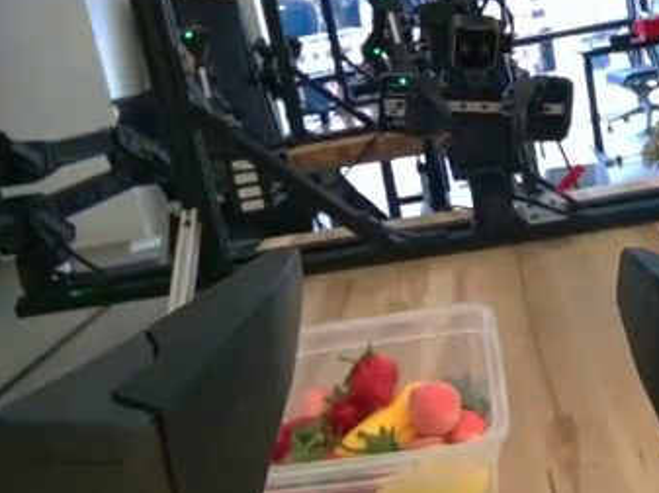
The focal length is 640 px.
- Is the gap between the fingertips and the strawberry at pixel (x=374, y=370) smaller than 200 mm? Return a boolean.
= false
